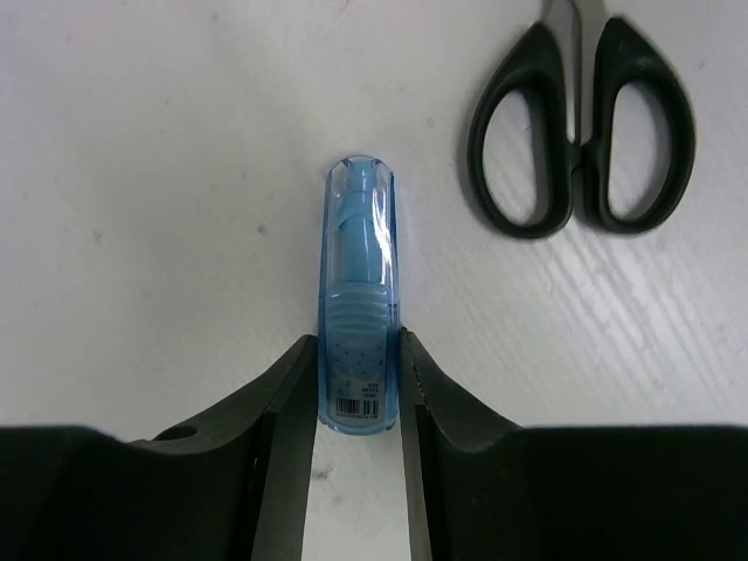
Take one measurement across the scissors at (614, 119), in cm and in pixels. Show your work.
Real size ≈ 6.2 cm
Edge pixels: (473, 119), (693, 119)
Apparent size = 693 − 473 = 220 px
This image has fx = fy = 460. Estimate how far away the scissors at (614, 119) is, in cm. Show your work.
Depth = focal length × real size / apparent size = 460 × 6.2 / 220 = 13.0 cm
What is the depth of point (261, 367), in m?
0.156
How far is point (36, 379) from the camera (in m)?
0.162
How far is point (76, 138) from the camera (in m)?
0.147
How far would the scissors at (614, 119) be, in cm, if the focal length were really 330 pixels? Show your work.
Depth = focal length × real size / apparent size = 330 × 6.2 / 220 = 9.3 cm
